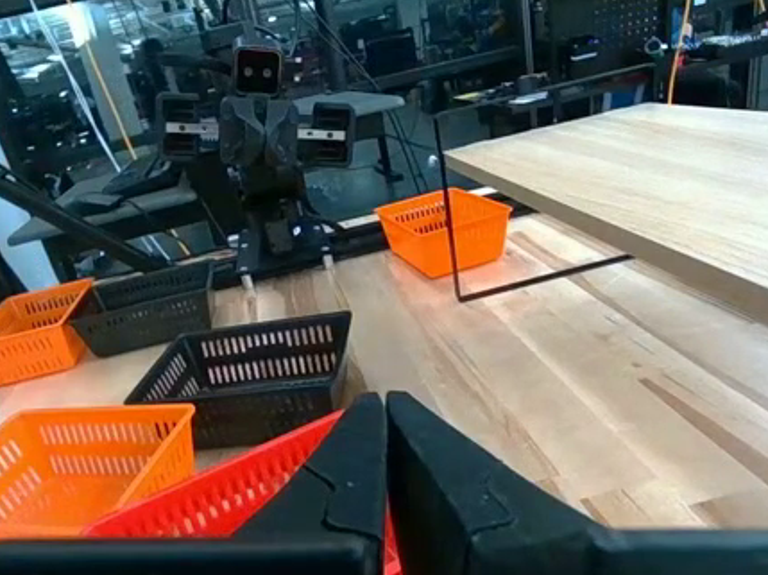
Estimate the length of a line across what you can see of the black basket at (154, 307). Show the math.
Real size ~ 15.5 cm
Edges: (74, 326), (210, 295)
Size in pixels = sqrt((210 - 74)**2 + (326 - 295)**2) = 139 px
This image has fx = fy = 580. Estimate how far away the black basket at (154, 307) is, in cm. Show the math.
Distance = focal length * real size / size in pixels = 580 * 15.5 / 139 = 64.7 cm
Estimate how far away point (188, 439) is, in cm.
38.5
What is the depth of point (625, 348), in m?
0.450
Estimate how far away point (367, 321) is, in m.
0.595
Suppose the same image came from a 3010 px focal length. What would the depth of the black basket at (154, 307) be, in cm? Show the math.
Distance = focal length * real size / size in pixels = 3010 * 15.5 / 139 = 335.6 cm
